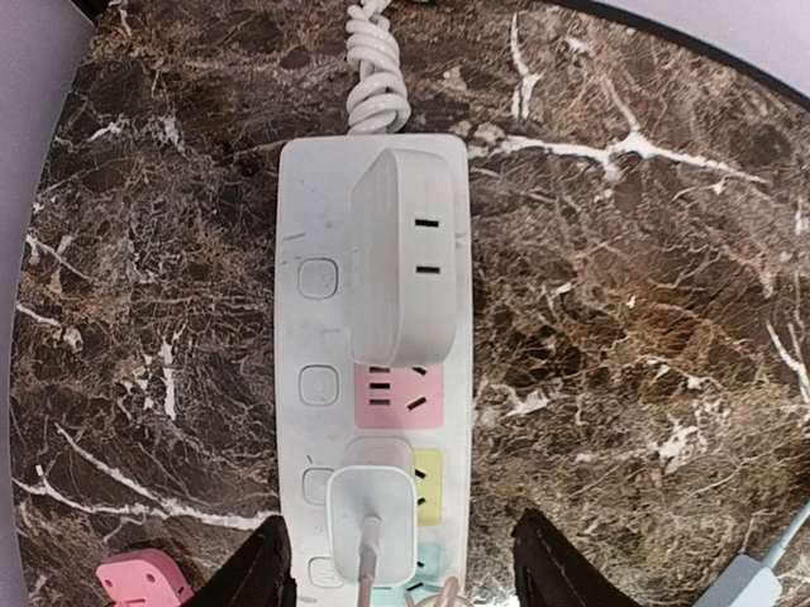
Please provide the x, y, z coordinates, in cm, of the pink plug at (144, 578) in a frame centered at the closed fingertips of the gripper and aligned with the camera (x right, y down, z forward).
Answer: (-13.7, 9.4, 8.3)
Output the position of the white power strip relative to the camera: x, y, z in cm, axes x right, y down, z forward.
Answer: (-2.4, 3.6, 16.4)
